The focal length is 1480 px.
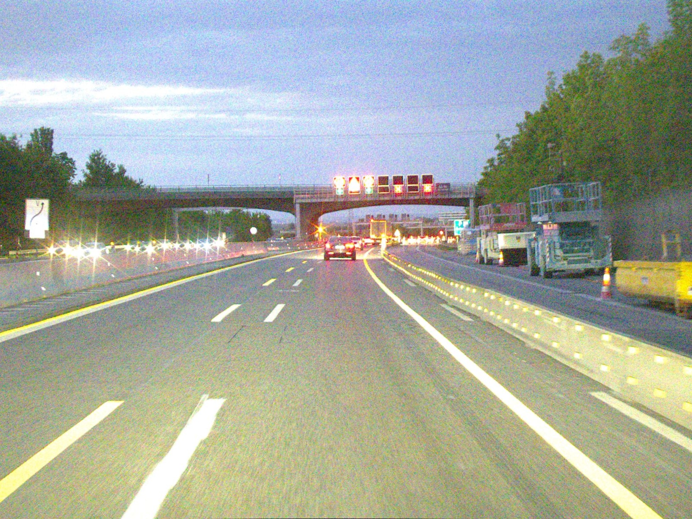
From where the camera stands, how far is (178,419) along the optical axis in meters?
11.9

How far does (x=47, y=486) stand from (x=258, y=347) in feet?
34.7

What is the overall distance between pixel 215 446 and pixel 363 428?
145 cm

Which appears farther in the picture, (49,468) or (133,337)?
(133,337)

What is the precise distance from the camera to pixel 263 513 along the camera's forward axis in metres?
7.98

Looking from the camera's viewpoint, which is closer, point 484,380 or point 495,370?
point 484,380

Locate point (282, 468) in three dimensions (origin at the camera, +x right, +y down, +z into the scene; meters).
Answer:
(-0.41, 1.34, 9.52)

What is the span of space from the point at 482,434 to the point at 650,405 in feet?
8.20

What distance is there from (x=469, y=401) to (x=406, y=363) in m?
3.63

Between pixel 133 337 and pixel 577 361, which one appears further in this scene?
pixel 133 337

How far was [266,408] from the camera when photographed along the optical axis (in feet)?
41.5

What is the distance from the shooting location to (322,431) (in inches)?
443

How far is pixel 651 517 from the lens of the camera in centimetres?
795

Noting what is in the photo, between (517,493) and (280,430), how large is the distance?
3039 mm

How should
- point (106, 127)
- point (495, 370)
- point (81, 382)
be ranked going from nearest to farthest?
point (81, 382), point (495, 370), point (106, 127)

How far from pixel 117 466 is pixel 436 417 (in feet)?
11.1

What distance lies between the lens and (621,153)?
2391 inches

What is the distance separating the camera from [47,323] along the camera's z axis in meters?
23.7

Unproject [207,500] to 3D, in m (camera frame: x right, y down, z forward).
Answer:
(-0.78, 1.35, 8.39)

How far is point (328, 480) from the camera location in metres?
9.09

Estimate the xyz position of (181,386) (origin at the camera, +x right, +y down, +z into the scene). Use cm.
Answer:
(-160, 123, 1436)

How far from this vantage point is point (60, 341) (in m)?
19.9

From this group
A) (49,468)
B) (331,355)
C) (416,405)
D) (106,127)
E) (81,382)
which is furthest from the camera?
(106,127)
